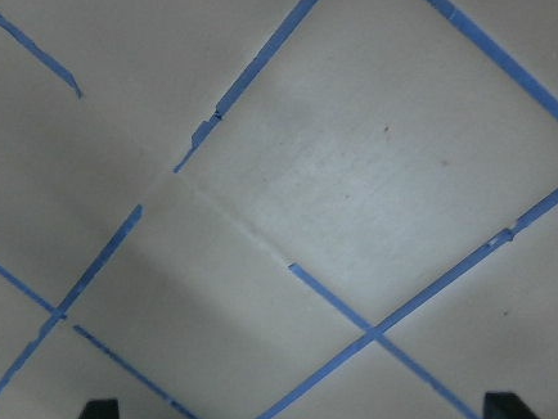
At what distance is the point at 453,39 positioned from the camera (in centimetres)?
42.9

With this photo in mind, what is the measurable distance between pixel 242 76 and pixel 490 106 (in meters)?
0.189

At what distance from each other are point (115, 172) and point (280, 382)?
0.887 ft

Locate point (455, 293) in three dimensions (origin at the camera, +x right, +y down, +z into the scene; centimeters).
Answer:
(15.2, 7.3, 52.6)

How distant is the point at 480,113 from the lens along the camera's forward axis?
1.475ft

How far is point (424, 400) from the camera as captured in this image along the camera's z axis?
589mm

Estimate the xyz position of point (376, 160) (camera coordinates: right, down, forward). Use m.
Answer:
(0.078, -0.040, 0.484)

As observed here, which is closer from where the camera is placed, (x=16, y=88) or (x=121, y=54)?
(x=121, y=54)

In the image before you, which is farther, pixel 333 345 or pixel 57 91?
pixel 333 345

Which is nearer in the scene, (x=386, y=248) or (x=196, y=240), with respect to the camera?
(x=386, y=248)

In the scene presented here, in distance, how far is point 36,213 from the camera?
1.924 feet

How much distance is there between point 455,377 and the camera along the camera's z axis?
56.8cm

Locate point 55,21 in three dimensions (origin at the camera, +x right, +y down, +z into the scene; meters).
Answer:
(-0.186, -0.157, 0.487)

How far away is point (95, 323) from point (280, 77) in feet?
1.133

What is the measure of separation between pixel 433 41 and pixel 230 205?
0.218 m

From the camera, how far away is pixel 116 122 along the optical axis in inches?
20.41

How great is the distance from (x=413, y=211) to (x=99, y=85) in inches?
11.24

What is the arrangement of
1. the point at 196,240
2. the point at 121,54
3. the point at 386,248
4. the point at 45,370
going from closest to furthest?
the point at 121,54 → the point at 386,248 → the point at 196,240 → the point at 45,370

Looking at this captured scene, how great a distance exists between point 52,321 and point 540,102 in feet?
1.732

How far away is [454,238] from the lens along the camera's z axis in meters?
0.501

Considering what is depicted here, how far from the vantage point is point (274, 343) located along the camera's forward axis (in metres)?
0.596

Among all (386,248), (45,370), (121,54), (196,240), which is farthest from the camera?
(45,370)

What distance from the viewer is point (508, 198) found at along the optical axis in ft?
1.560
